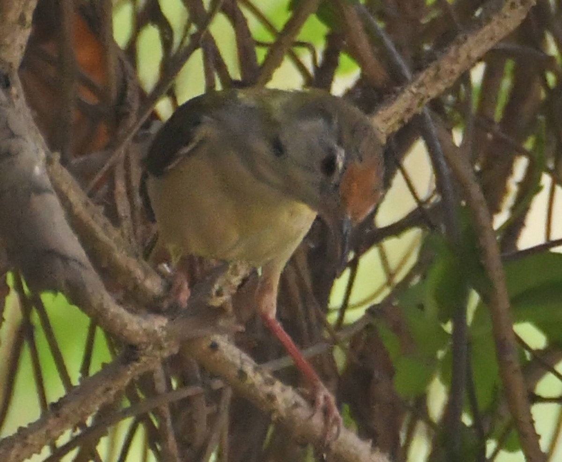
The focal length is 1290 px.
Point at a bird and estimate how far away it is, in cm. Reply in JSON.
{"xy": [264, 186], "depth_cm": 29.7}
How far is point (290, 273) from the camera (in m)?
0.33
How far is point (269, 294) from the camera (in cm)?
31.7
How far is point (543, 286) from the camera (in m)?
0.27
